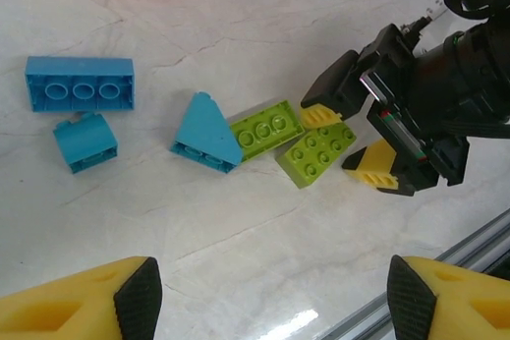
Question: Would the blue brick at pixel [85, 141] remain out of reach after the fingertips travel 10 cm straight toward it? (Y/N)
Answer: Y

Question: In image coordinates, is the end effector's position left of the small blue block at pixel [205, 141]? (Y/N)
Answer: N

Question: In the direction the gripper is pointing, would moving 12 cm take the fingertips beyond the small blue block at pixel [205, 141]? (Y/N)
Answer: N

